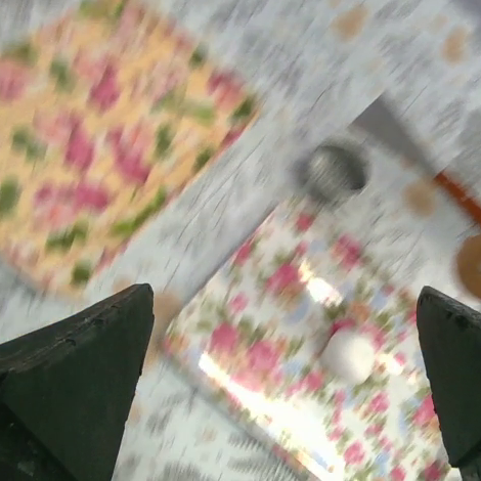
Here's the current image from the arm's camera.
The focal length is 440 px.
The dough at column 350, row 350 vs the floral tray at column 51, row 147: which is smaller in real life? The dough
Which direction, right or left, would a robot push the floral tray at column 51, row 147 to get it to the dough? Right
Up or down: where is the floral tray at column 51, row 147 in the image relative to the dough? Up
